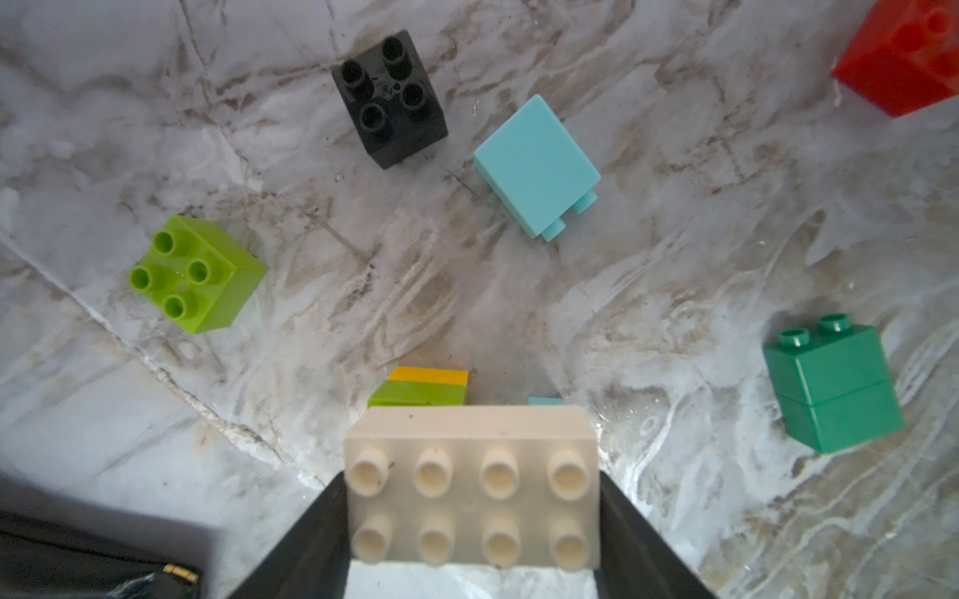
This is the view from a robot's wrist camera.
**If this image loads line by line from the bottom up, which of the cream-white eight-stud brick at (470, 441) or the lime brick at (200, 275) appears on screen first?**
the cream-white eight-stud brick

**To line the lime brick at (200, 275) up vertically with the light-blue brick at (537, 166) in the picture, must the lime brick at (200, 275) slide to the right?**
yes

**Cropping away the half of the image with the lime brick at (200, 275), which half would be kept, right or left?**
right

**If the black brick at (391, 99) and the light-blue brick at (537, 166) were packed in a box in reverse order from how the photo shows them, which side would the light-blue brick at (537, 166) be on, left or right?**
left

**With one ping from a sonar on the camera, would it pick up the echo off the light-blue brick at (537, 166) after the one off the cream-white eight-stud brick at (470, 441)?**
yes

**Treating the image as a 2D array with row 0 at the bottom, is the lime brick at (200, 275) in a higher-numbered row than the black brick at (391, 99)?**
no

